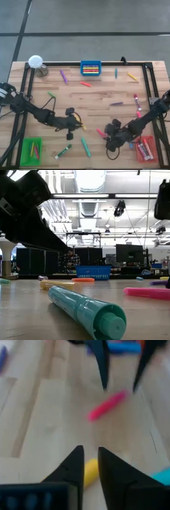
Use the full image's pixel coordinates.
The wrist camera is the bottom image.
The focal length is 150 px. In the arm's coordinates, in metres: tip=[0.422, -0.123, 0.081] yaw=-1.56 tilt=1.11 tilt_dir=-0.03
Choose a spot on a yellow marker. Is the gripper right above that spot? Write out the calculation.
Yellow marker: pixel (90, 472)
Spot straight below the gripper: (83, 487)
Gap right in the picture ≈ 0.005 m
Gap up in the picture ≈ 0.009 m
Picture right, in the arm's axes = (cos(yaw), sin(yaw)) = (cos(-1.56), sin(-1.56)) = (0.011, -1.000)
Picture up, in the arm's axes = (-sin(yaw), cos(yaw)) = (1.000, 0.011)
Move = gap right * picture right + gap up * picture up = 0.005 * (0.011, -1.000) + 0.009 * (1.000, 0.011) = (0.009, -0.005) m
New position = tip + move = (0.422, -0.123) + (0.009, -0.005) = (0.431, -0.128) m
Length of the move = sqrt(0.009^2 + (-0.005)^2) = 0.010 m
Lined up (within 0.02 m)? 0.010 < 0.02, so yes
